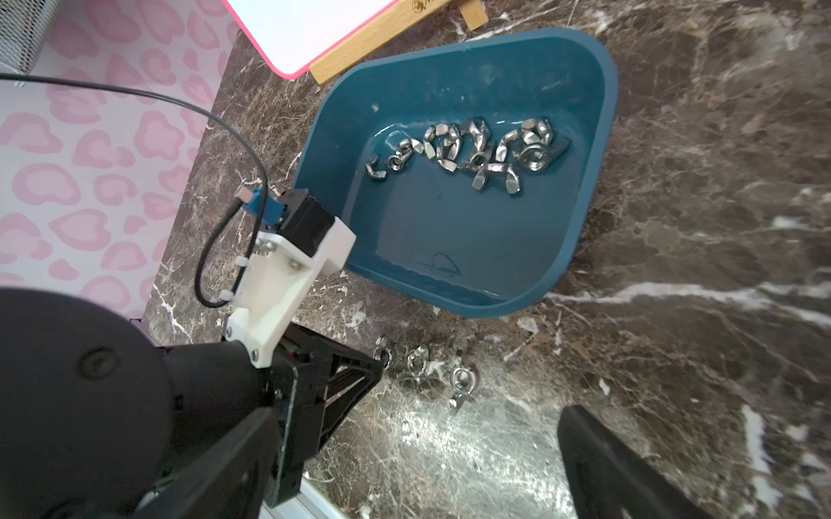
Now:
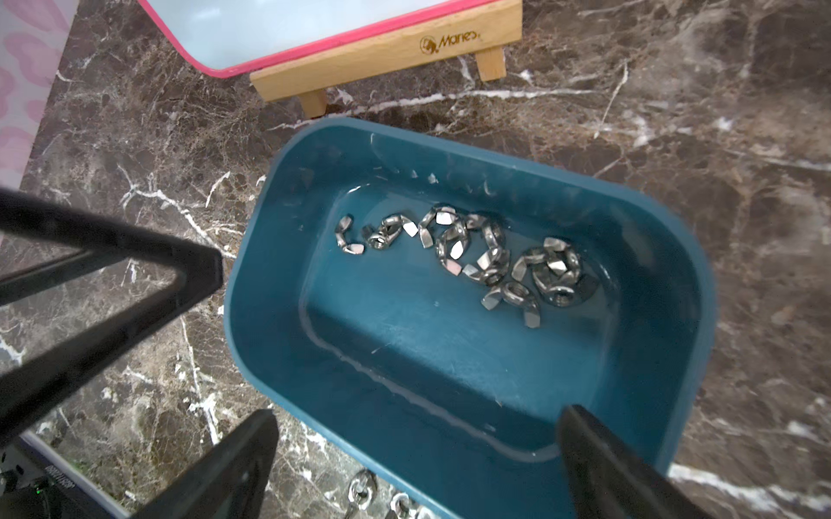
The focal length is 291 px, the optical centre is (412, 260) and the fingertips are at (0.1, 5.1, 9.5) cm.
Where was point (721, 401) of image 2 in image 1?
[698, 216]
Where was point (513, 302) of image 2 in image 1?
[497, 177]
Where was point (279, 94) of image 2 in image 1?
[327, 75]
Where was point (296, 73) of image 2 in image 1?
[336, 54]
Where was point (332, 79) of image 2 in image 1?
[360, 52]
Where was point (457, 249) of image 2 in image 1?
[453, 151]
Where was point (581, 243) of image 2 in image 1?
[551, 116]
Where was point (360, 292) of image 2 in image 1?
[384, 205]
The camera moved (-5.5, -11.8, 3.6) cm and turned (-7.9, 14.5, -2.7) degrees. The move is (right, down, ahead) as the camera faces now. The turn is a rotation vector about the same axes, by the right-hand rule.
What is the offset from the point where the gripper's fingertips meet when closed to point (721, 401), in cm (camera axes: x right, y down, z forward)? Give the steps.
Same point in image 1: (698, 216)
Lens distortion: small
With the camera's turn undone = (698, 216) rotated by (7.9, -14.5, 2.7) degrees = (587, 196)
Parallax in y = 196 - 401 = -205 px
Pixels from centre = 196 - 260 = -64 px
Depth = (focal length * move down - pixels from centre * move ahead) / parallax = (291 * (-11.8) - (-64) * 3.6) / (-205) = (-3433.8 - (-230.4)) / (-205) = -3203.4 / (-205) = 15.6 cm
Right of the camera ~ 16.7 cm
Down from the camera ~ 7.1 cm
From the fingertips = (right, down, depth) - fingertips = (16.7, 7.1, 15.6) - (0.1, 5.1, 9.5) = (16.6, 2.0, 6.1) cm
Between the fingers? no
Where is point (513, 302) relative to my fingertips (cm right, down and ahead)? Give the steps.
Same point in image 1: (497, 177)
Lens distortion: small
With the camera's turn undone = (497, 177) rotated by (7.9, -14.5, 2.7) degrees = (428, 139)
Parallax in y = 139 - 302 = -163 px
Pixels from centre = 139 - 260 = -121 px
Depth = (focal length * move down - pixels from centre * move ahead) / parallax = (291 * (-11.8) - (-121) * 3.6) / (-163) = (-3433.8 - (-435.6)) / (-163) = -2998.2 / (-163) = 18.4 cm
Right of the camera ~ 6.4 cm
Down from the camera ~ 2.5 cm
From the fingertips = (right, down, depth) - fingertips = (6.4, 2.5, 18.4) - (0.1, 5.1, 9.5) = (6.3, -2.6, 8.9) cm
Between the fingers? no
